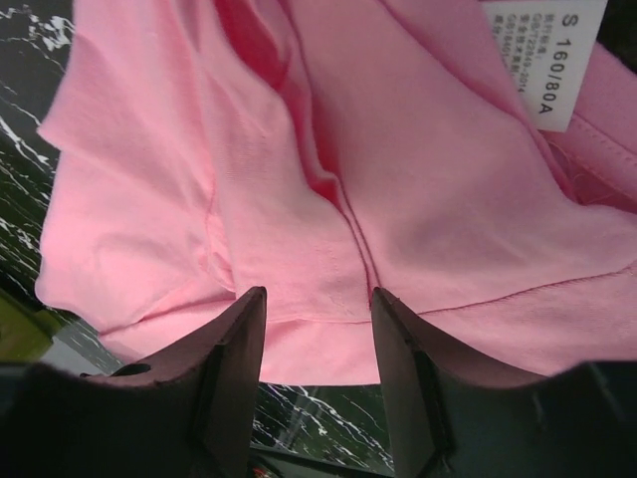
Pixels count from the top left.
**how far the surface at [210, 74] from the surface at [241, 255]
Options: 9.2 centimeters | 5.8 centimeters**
9.2 centimeters

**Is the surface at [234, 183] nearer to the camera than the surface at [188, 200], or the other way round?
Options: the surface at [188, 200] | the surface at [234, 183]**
the surface at [234, 183]

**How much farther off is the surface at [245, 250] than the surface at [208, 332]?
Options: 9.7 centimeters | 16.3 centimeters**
9.7 centimeters

